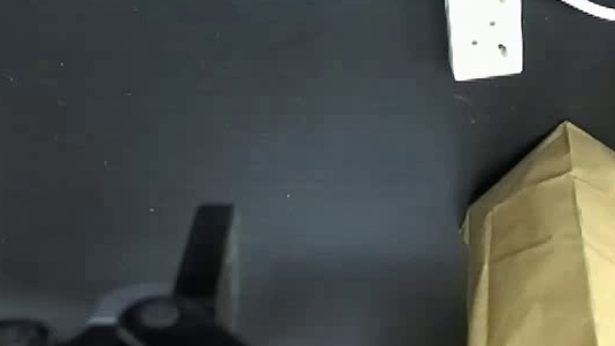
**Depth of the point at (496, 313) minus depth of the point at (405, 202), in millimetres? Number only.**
-180

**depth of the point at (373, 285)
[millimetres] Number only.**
781

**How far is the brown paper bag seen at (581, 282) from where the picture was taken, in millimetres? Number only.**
533

